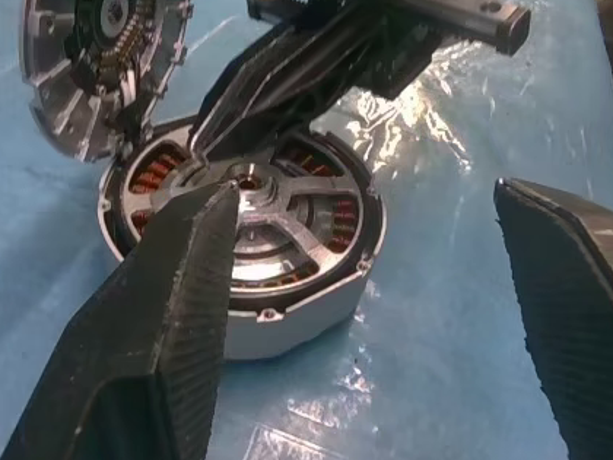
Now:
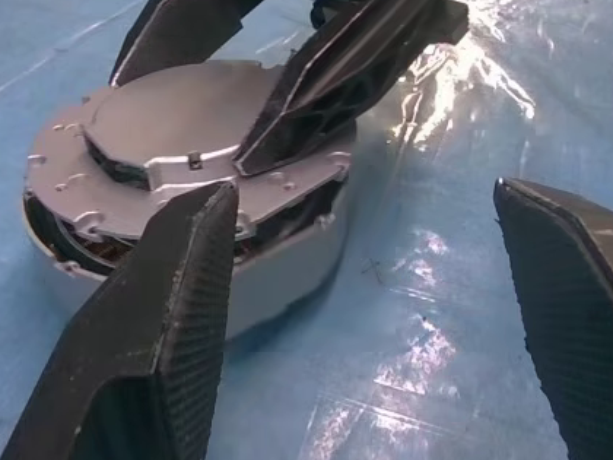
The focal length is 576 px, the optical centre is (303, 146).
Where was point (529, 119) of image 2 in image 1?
[465, 175]
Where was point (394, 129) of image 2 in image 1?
hidden
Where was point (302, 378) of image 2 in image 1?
[243, 411]
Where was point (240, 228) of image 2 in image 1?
hidden
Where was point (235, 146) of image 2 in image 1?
moved
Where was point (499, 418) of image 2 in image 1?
[413, 457]
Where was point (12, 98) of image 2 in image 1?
out of view
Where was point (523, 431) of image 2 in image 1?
out of view
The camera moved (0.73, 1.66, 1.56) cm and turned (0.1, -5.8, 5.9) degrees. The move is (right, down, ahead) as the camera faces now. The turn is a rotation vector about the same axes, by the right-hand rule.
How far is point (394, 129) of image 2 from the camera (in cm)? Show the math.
Match in image 1: hidden, so can't triangulate
Depth: about 23.1 cm
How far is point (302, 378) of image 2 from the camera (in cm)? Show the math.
Match in image 1: (243, 411)
Lens distortion: small
Corrected for the turn = (243, 411) rotated by (-0.1, 5.8, -5.9) degrees = (329, 413)
Shift in y = 413 - 378 = 35 px
Pixels from centre = 413 - 146 = 267 px
Depth = (focal length * move down - pixels from centre * move ahead) / shift = (576 * 1.66 - 267 * 1.56) / 35 = (956.16 - 416.52) / 35 = 539.64 / 35 = 15.4 cm
